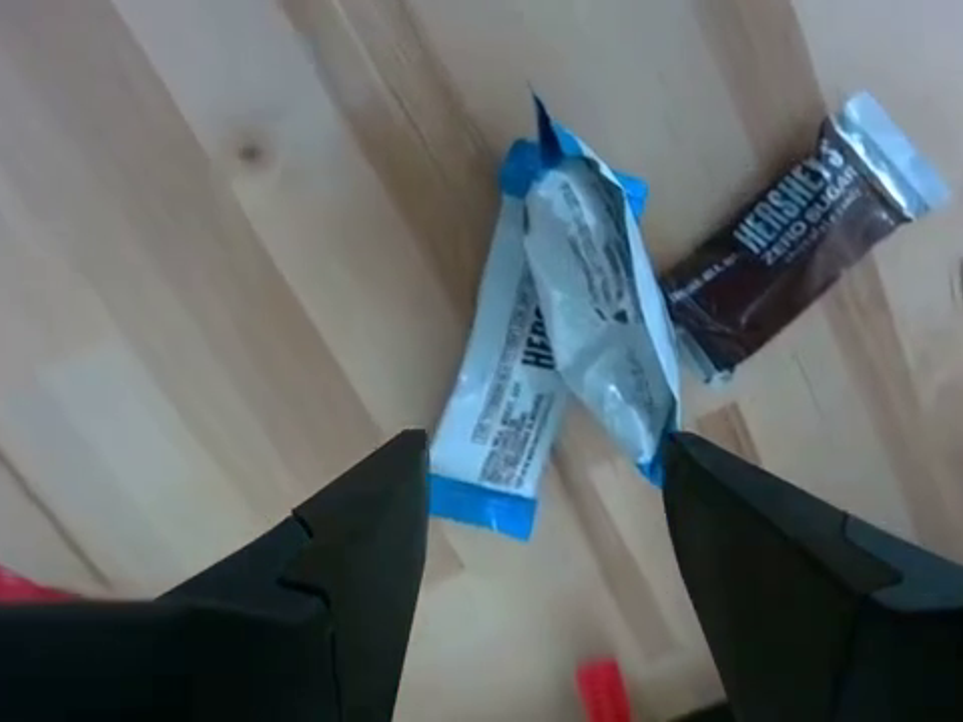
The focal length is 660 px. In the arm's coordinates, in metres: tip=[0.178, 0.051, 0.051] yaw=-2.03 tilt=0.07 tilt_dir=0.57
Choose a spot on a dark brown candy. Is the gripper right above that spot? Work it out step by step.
Dark brown candy: pixel (791, 211)
Going straight down, the gripper lands at: (560, 391)
Gap right in the picture ≈ 0.051 m
Gap up in the picture ≈ 0.037 m
Picture right, in the arm's axes = (cos(yaw), sin(yaw)) = (cos(-2.03), sin(-2.03)) = (-0.443, -0.896)
Picture up, in the arm's axes = (-sin(yaw), cos(yaw)) = (0.896, -0.443)
Move = gap right · picture right + gap up · picture up = 0.051 · (-0.443, -0.896) + 0.037 · (0.896, -0.443) = (0.011, -0.062) m
Target = tip + move = (0.178, 0.051) + (0.011, -0.062) = (0.189, -0.011) m
Distance to move = √(0.011² + (-0.062)²) = 0.063 m
Lined up (within 0.02 m)? 0.063 ≥ 0.02, so no
